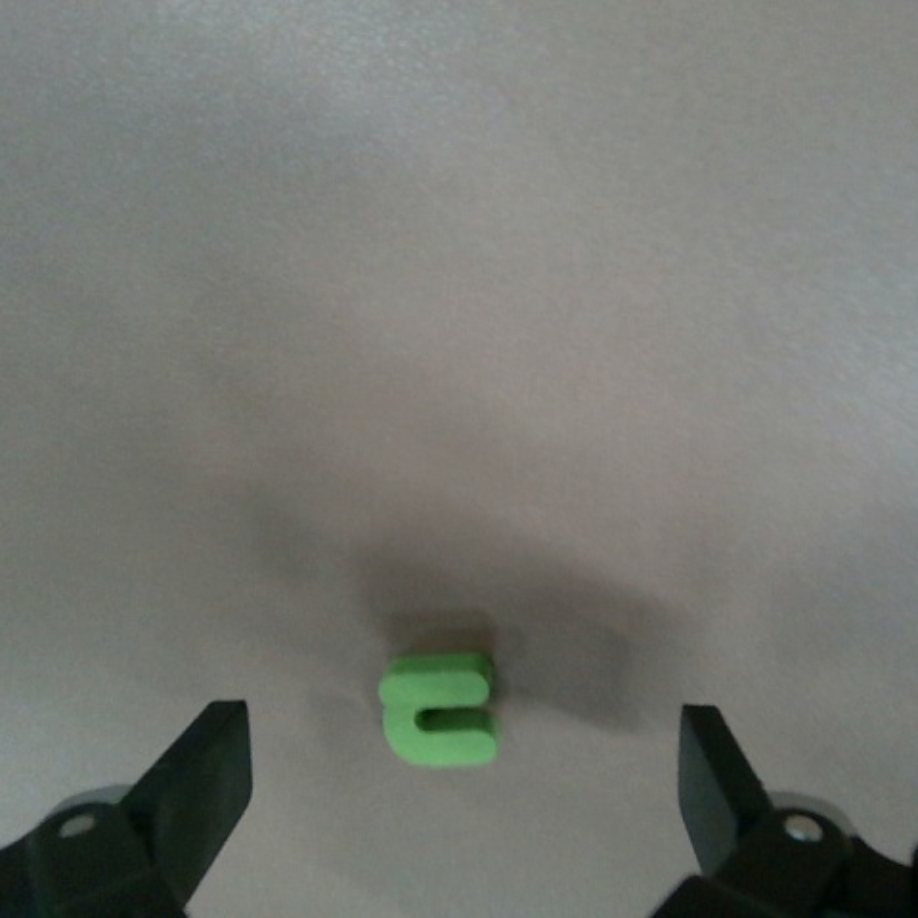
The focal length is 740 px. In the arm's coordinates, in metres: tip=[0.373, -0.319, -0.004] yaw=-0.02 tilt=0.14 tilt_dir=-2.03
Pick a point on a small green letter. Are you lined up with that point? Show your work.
Small green letter: at (438, 727)
Spot straight below the gripper: (464, 747)
Offset right in the image: about -0.005 m
Offset up in the image: about 0.004 m
Image right, in the arm's axes = (cos(yaw), sin(yaw)) = (cos(-0.02), sin(-0.02)) = (1.000, -0.020)
Image up, in the arm's axes = (-sin(yaw), cos(yaw)) = (0.020, 1.000)
Move = offset right * image right + offset up * image up = -0.005 * (1.000, -0.020) + 0.004 * (0.020, 1.000) = (-0.005, 0.004) m
Target = tip + move = (0.373, -0.319) + (-0.005, 0.004) = (0.368, -0.315) m
Distance to move = sqrt((-0.005)^2 + 0.004^2) = 0.006 m
Lined up (within 0.02 m)? 0.006 < 0.02, so yes
